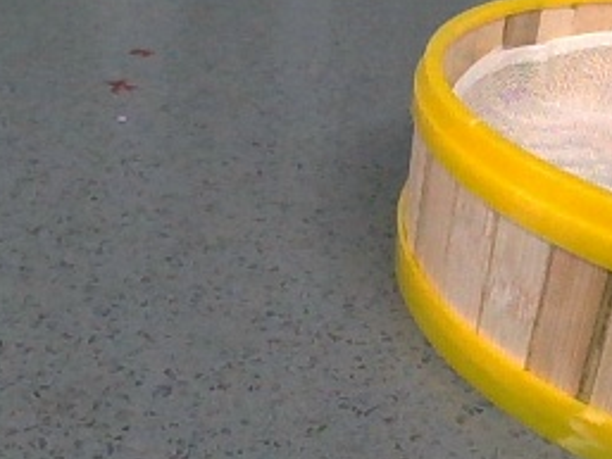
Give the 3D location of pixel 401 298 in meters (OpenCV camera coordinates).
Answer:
(0.029, 0.021, 0.293)

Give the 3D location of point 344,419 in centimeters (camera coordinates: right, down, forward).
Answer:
(1.0, 4.9, 24.1)

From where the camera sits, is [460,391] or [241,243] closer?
[460,391]

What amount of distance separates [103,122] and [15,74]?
71 mm

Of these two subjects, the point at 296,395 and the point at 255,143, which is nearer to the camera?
the point at 296,395

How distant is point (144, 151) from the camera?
377 millimetres

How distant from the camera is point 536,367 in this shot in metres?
0.235

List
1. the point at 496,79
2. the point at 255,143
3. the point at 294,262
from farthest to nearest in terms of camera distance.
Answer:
the point at 255,143
the point at 496,79
the point at 294,262

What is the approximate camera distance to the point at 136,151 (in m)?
0.377

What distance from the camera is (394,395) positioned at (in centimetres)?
25.0

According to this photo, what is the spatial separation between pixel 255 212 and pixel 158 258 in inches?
1.81

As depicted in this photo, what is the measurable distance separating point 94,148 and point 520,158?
20.2cm

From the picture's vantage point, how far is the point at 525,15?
1.148 feet

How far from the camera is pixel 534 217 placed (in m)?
0.222

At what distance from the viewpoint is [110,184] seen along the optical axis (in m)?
0.350

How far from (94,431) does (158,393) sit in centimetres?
2.1

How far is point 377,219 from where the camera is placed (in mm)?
337

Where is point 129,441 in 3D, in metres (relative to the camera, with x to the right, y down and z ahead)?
(-0.043, 0.052, 0.229)

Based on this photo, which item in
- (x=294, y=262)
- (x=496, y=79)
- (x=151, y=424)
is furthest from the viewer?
(x=496, y=79)

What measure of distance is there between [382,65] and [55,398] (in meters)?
0.286

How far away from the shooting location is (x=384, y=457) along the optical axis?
229 mm

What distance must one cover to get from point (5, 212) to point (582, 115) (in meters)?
0.209
